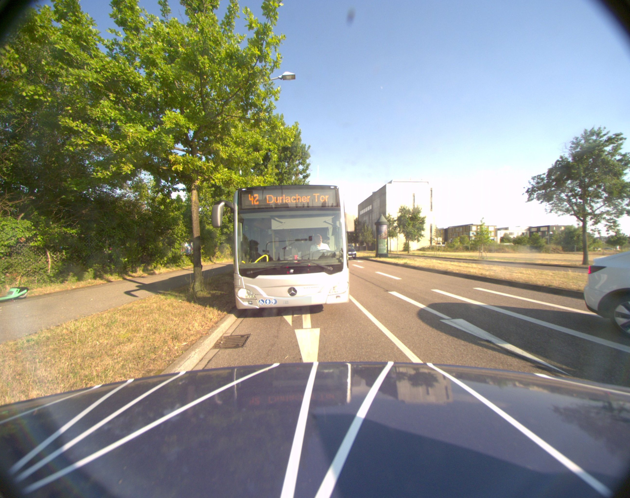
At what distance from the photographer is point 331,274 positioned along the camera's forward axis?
4.70 meters

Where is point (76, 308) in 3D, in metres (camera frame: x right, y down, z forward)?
(-6.08, 1.46, 5.61)

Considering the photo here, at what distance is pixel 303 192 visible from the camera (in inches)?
185

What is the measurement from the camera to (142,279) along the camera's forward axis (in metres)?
10.5

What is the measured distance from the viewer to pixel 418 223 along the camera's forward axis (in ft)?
149

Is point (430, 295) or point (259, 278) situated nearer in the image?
point (259, 278)

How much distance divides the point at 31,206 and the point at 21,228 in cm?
122

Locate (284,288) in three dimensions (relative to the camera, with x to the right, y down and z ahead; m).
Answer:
(-0.63, 0.74, 4.47)

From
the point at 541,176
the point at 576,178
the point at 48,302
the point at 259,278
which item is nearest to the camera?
the point at 259,278

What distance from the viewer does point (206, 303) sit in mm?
6025

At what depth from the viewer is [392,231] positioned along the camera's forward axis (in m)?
55.3

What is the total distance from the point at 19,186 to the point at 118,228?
13.4ft

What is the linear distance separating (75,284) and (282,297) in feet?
28.1

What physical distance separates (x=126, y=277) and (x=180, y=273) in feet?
9.27

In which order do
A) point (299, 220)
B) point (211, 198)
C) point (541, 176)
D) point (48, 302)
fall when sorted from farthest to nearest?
point (541, 176), point (211, 198), point (48, 302), point (299, 220)

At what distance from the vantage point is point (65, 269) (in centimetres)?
761

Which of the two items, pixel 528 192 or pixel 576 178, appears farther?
pixel 528 192

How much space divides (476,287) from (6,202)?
15.6 meters

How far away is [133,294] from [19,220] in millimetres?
3745

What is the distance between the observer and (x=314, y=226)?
4.85m

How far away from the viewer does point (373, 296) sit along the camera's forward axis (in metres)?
7.42

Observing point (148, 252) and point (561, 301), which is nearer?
point (561, 301)

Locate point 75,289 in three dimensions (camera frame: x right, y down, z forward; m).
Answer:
(-8.43, 1.31, 7.74)
